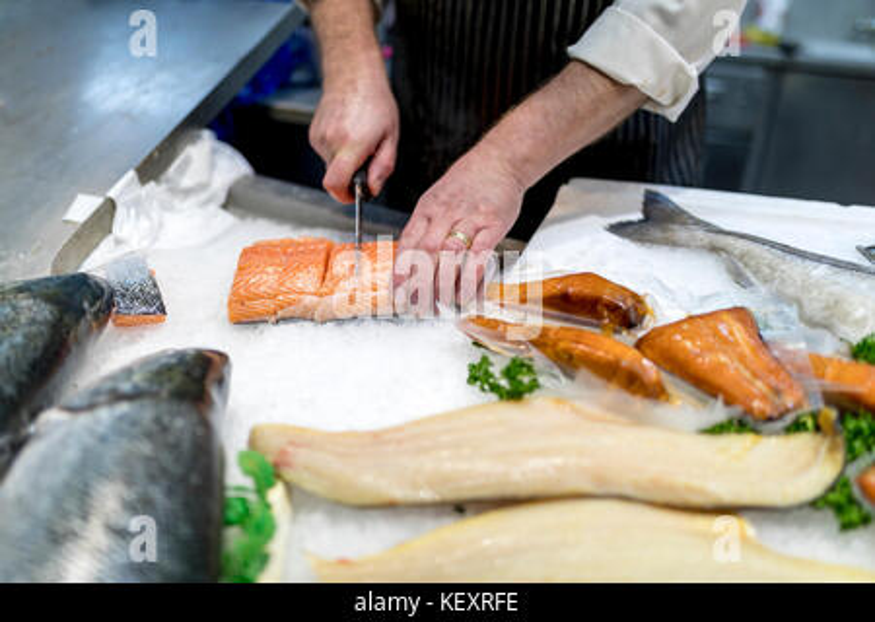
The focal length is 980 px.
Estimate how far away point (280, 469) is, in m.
0.700
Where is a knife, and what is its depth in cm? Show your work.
Position in the image: (360, 199)
Opposite edges: (356, 273), (368, 158)
Apparent span = sqrt((368 - 356)^2 + (273 - 158)^2) = 116 px
Actual span: about 11.6 cm
Depth = focal length * actual span / apparent span = 980 * 11.6 / 116 = 98.0 cm
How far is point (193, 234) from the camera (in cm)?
105.7
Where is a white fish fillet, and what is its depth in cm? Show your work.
Position in the image: (547, 457)
Opposite edges: (249, 440), (839, 463)
Apparent span = sqrt((839 - 249)^2 + (463 - 440)^2) = 590 px
Actual span: about 41.9 cm
Depth = focal length * actual span / apparent span = 980 * 41.9 / 590 = 69.6 cm
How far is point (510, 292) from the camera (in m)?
0.873
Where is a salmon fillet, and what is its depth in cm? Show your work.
Position in the image: (588, 354)
Opposite edges: (469, 317), (667, 393)
Apparent span = sqrt((667 - 469)^2 + (393 - 317)^2) = 212 px
Actual span: about 16.5 cm
Depth = focal length * actual span / apparent span = 980 * 16.5 / 212 = 76.3 cm
